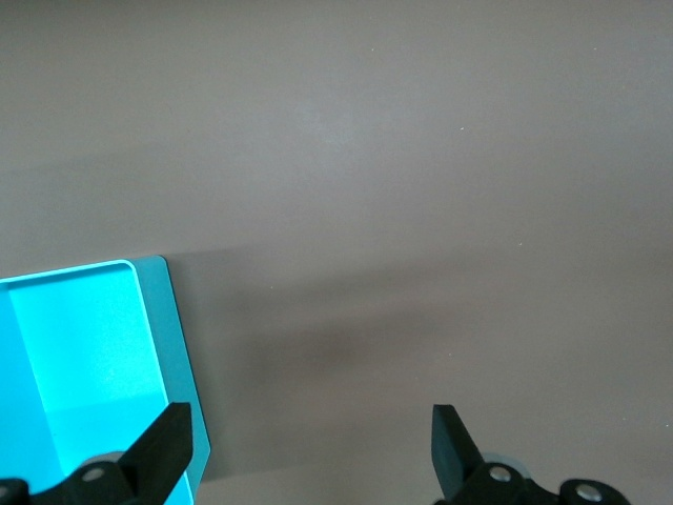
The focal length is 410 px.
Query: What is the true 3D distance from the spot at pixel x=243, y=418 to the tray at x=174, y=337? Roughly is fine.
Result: 0.16 m
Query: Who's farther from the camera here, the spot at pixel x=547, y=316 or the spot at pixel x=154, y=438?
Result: the spot at pixel x=547, y=316
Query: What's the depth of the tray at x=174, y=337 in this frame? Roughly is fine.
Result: 0.53 m
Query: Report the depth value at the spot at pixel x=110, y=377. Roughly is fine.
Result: 0.58 m
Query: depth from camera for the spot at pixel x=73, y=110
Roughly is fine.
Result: 0.52 m
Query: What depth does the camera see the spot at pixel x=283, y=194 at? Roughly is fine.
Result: 0.54 m
